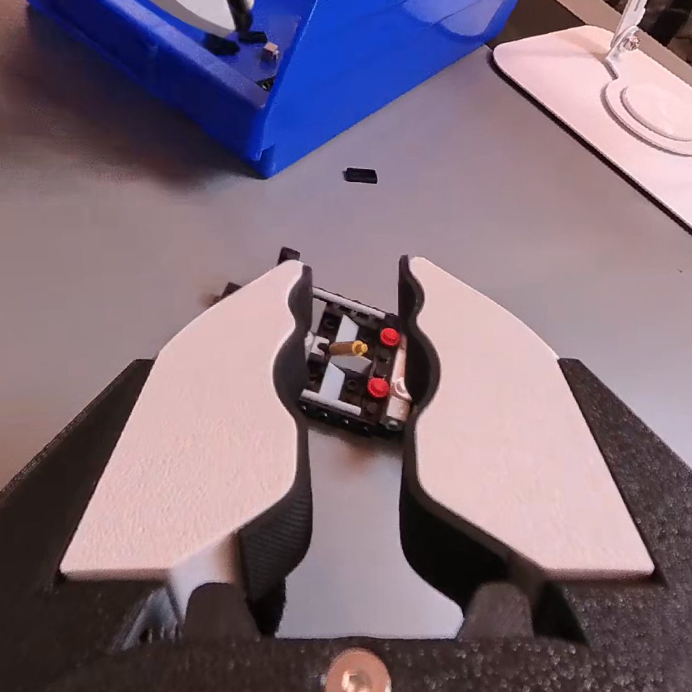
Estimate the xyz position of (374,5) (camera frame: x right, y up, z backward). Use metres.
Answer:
(0.012, 0.144, -0.219)

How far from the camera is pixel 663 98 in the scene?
391mm

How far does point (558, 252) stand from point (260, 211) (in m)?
0.158

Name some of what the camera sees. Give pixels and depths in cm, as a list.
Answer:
- brick-built car chassis (354, 362): 21.4 cm

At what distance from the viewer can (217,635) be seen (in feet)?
0.196

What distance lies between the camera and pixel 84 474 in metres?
0.077

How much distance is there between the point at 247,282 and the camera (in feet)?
0.768

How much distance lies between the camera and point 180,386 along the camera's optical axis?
0.296 feet

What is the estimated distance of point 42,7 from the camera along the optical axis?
0.288m

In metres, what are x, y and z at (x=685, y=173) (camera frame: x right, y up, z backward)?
(0.227, 0.118, -0.354)

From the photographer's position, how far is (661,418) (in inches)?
9.67

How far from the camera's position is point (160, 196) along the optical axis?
0.814ft
